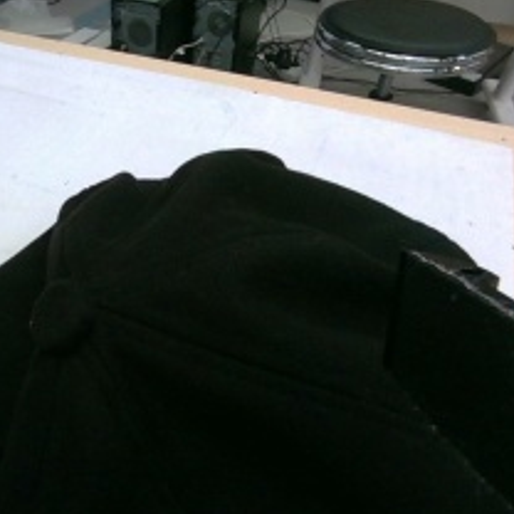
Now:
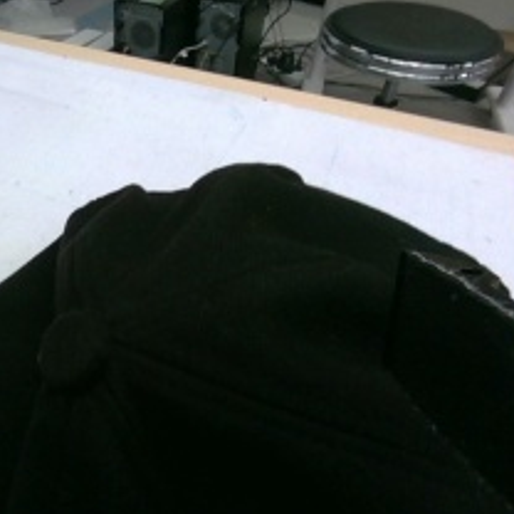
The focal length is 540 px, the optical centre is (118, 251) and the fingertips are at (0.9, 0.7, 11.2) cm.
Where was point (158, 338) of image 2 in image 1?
[141, 305]
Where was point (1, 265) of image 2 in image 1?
out of view
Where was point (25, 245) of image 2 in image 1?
[21, 234]
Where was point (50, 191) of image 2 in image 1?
[46, 183]
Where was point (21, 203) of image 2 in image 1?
[18, 195]
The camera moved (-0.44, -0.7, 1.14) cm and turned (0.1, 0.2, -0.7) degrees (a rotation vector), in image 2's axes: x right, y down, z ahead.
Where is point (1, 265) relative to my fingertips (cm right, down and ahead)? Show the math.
In image 1: out of view, so can't triangulate
Depth by eye ≈ 30.4 cm
Right of the camera = (x - centre x) · depth / focal length = (1 - 118) · 30.4 / 540 = -6.6 cm
Down from the camera = (y - centre y) · depth / focal length = (265 - 251) · 30.4 / 540 = 0.8 cm
Offset = (right, down, depth) - fingertips = (-6.6, 0.8, 30.4) - (0.9, 0.7, 11.2) = (-7.5, 0.1, 19.2) cm
If I closed now, would that point be between the fingertips? no
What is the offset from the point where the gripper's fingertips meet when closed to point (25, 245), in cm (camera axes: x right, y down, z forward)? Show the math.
In image 1: (21, 234)
Lens distortion: small, but the parallax is too slight for a reliable depth
Depth by eye ≈ 31.5 cm
Right of the camera = (x - centre x) · depth / focal length = (25 - 118) · 31.5 / 540 = -5.4 cm
Down from the camera = (y - centre y) · depth / focal length = (245 - 251) · 31.5 / 540 = -0.3 cm
Offset = (right, down, depth) - fingertips = (-5.4, -0.3, 31.5) - (0.9, 0.7, 11.2) = (-6.3, -1.0, 20.3) cm
If I closed now, would that point be between the fingertips? no
